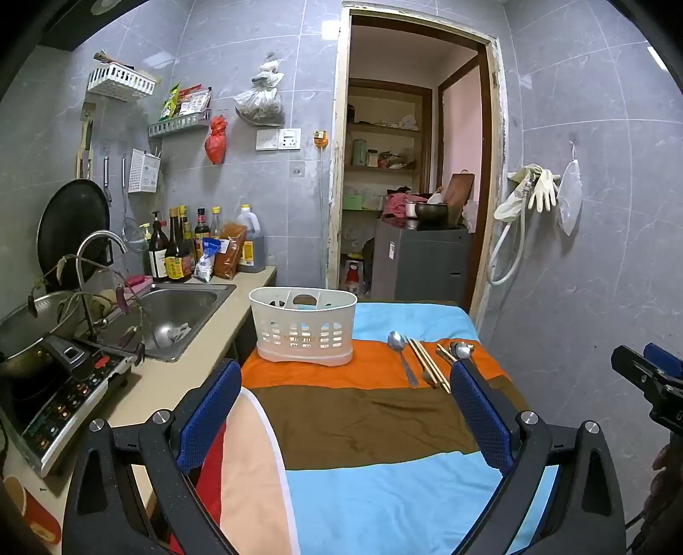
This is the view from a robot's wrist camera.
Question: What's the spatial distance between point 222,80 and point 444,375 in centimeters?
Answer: 126

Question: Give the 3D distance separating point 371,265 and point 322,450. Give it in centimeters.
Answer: 179

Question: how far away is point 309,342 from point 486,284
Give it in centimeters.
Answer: 100

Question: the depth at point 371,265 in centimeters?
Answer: 203

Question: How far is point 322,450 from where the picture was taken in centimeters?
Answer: 30

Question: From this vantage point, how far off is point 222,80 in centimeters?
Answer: 73

